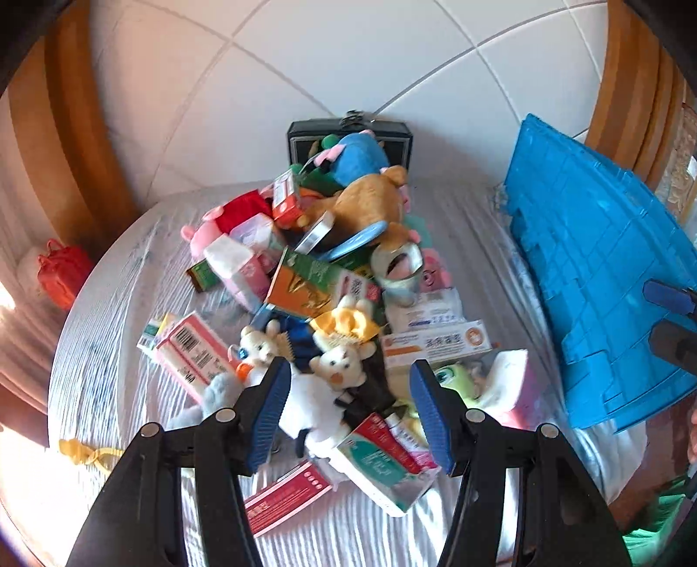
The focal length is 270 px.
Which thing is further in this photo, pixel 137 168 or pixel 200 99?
pixel 137 168

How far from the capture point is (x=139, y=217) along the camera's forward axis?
0.73 m

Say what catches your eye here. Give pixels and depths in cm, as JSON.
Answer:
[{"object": "toothpaste box", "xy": [386, 462], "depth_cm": 25.4}, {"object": "white plush rabbit", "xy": [324, 393], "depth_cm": 27.3}, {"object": "case", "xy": [300, 135], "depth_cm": 54.1}]

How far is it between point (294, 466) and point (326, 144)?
595 millimetres

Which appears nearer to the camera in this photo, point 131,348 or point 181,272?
point 131,348

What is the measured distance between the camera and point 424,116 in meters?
0.59

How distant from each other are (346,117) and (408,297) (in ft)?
1.66

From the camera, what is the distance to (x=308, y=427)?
0.25 meters

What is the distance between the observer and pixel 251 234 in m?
0.43

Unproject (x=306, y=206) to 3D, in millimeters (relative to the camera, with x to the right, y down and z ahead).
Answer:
(-66, -151, 445)

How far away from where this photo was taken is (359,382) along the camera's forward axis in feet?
1.04

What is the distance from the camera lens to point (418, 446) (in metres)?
0.27

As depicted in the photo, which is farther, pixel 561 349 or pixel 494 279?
pixel 494 279

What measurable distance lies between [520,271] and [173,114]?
3.400 feet

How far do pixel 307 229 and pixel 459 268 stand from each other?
31.3 cm

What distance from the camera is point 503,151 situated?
634 millimetres

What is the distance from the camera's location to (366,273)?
39.9cm

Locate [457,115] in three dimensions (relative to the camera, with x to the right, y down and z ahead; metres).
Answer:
(0.314, -0.497, 0.578)
